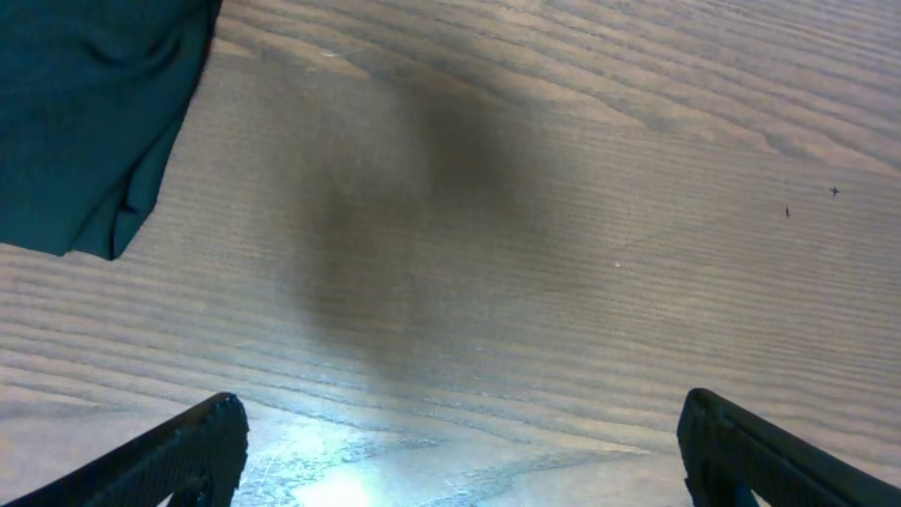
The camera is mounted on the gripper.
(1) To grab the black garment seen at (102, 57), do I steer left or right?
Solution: left
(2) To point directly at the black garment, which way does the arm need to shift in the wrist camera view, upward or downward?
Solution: up
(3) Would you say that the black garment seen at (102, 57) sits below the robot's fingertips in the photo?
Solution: no
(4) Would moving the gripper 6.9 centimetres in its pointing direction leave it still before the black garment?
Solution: yes
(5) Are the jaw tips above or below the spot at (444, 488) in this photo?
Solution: above
